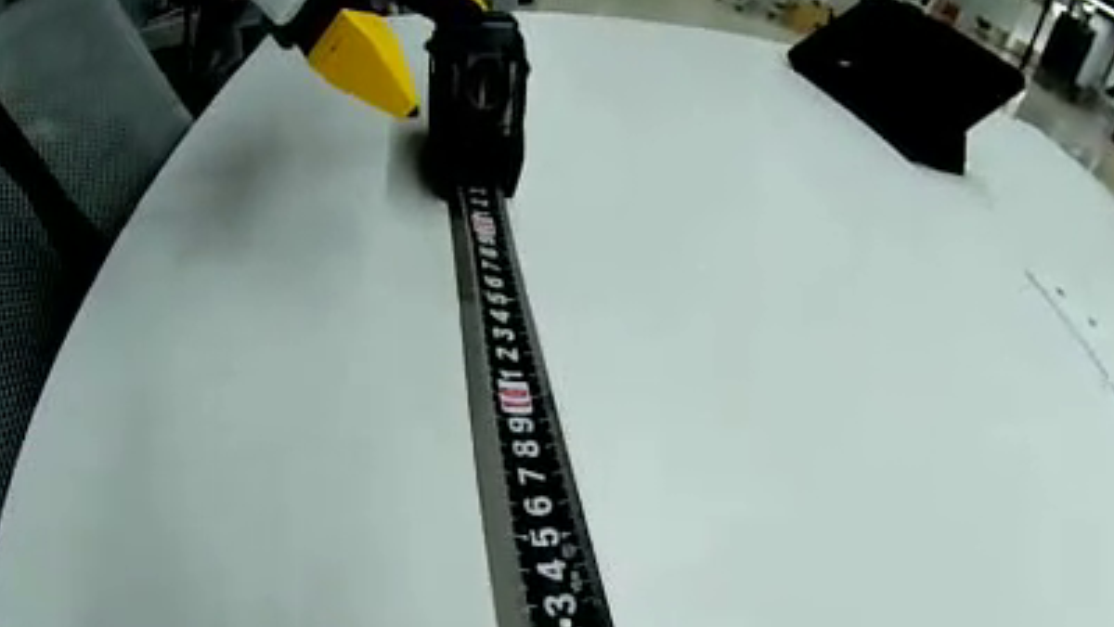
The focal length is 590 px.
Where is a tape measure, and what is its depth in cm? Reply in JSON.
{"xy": [536, 533], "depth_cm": 16.4}
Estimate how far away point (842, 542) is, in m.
0.179
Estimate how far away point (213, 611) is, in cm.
13.7
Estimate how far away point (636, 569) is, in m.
0.166
